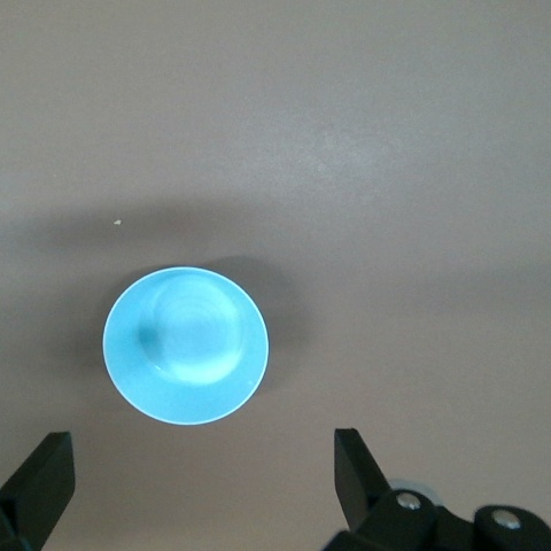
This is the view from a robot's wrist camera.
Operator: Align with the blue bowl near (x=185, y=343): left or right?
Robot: Left.
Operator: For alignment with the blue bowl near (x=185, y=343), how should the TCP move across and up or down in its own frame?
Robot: Go 2.8 cm to the left and 2.1 cm down.
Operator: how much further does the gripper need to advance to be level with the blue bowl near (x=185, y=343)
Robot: The blue bowl near (x=185, y=343): 21.0 cm.
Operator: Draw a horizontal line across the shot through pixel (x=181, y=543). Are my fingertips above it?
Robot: Yes.
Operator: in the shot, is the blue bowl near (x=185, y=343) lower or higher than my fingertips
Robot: In the shot, the blue bowl near (x=185, y=343) appears higher than the fingertips.
